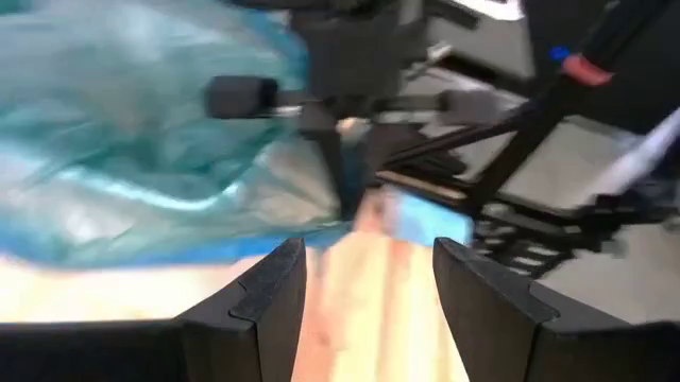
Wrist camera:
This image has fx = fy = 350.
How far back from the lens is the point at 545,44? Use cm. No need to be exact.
219cm
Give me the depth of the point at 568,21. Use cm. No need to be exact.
207cm
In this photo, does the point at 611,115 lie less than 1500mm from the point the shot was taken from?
no
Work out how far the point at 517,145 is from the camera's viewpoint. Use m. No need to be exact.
0.52m
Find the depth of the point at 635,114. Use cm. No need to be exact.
252cm
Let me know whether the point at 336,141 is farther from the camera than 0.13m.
yes
